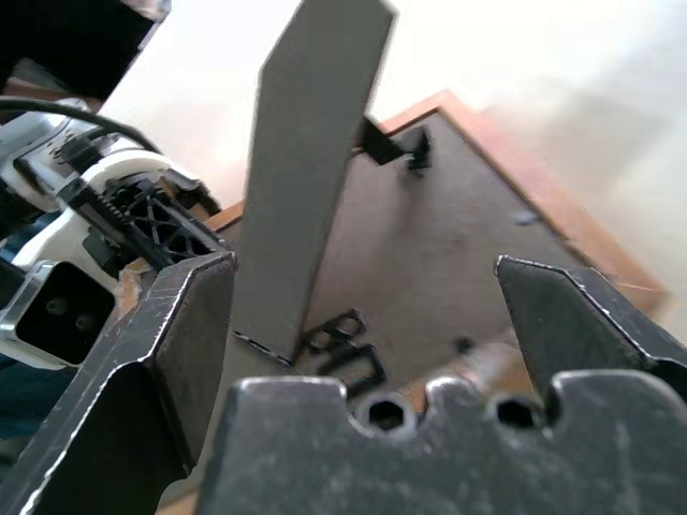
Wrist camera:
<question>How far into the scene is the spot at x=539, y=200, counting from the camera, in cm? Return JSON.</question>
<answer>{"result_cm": 16.8}</answer>
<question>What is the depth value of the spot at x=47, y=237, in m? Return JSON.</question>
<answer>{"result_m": 0.193}</answer>
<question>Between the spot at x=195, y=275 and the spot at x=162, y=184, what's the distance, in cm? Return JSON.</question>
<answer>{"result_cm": 16.4}</answer>
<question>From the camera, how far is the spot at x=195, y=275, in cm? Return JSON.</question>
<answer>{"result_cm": 7.9}</answer>
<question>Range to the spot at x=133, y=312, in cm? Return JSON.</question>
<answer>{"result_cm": 7.0}</answer>
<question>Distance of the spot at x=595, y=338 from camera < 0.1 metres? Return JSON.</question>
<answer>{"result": true}</answer>
